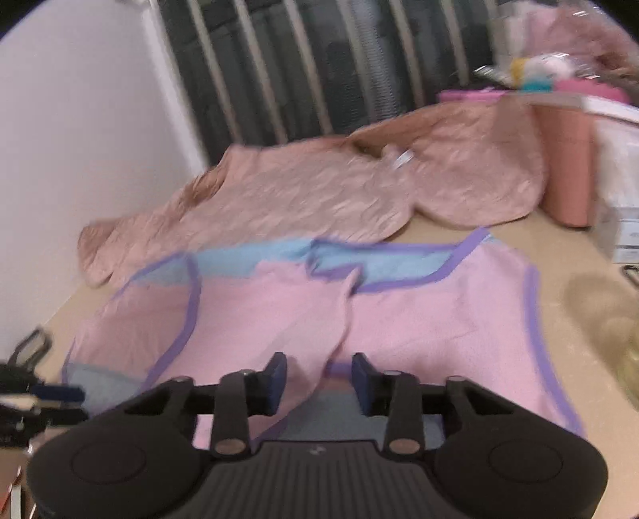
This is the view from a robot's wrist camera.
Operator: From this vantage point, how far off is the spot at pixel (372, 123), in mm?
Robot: 709mm from the camera.
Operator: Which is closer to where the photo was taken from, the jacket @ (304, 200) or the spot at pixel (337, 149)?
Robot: Should be the jacket @ (304, 200).
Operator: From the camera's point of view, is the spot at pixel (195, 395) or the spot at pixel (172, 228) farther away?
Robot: The spot at pixel (172, 228).
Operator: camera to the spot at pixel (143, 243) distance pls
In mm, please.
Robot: Roughly 506mm from the viewpoint.
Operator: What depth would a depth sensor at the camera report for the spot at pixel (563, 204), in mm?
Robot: The camera is 239mm from the spot at pixel (563, 204).
